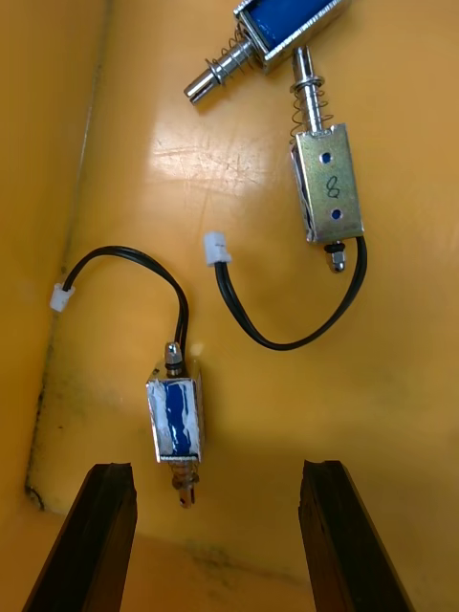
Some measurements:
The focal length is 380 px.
How far into the scene is the spot at x=435, y=112, counting from the camera?
A. 22.5 centimeters B. 11.0 centimeters
B.

What is the distance between the spot at x=124, y=78 and the spot at x=435, y=112, measured point to point?
A. 9.4 centimeters B. 4.6 centimeters
A.

Estimate depth: the spot at x=70, y=329.
A. 13.2 centimeters B. 6.3 centimeters
A.

How far do you reckon the spot at x=312, y=52 is from the spot at x=409, y=445?
A. 8.7 centimeters B. 5.8 centimeters C. 13.2 centimeters
C.

